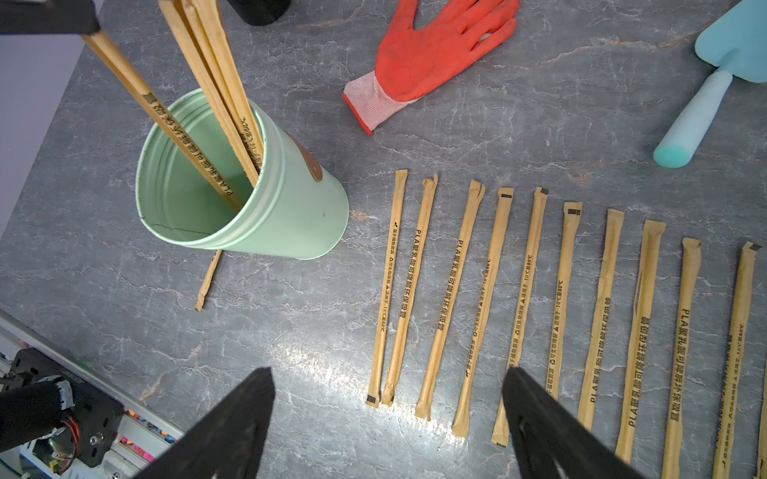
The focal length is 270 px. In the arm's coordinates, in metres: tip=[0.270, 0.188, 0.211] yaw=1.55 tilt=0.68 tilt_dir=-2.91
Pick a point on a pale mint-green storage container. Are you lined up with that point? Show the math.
Pale mint-green storage container: at (290, 215)
Going straight down, the gripper lands at: (421, 321)
Offset right in the picture: about -0.092 m
Offset up in the picture: about 0.083 m
Picture right, in the arm's axes = (cos(yaw), sin(yaw)) = (cos(1.55), sin(1.55)) = (0.021, 1.000)
Picture up, in the arm's axes = (-sin(yaw), cos(yaw)) = (-1.000, 0.021)
Move = offset right * picture right + offset up * picture up = -0.092 * (0.021, 1.000) + 0.083 * (-1.000, 0.021) = (-0.085, -0.090) m
Goal = tip + move = (0.270, 0.188) + (-0.085, -0.090) = (0.185, 0.098) m
Length of the move = sqrt((-0.085)^2 + (-0.090)^2) = 0.124 m
Lined up (within 0.02 m)? 0.124 >= 0.02, so no
